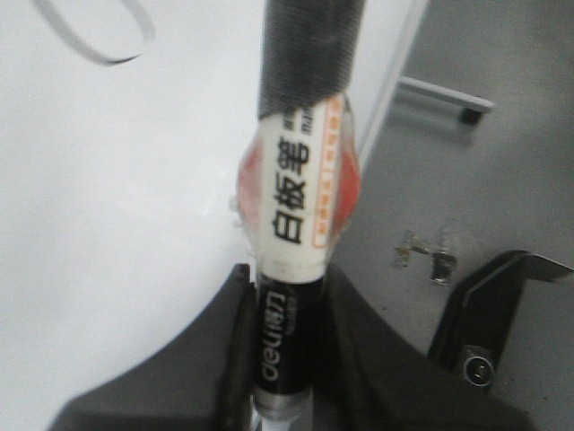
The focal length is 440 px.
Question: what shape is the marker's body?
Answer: It's a long, slim cylinder.

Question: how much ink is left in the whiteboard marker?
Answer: Can't tell from the photo how much ink is left in it.

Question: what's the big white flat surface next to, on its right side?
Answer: a grey surface

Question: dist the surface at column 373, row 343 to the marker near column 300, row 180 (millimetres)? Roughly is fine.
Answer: 34

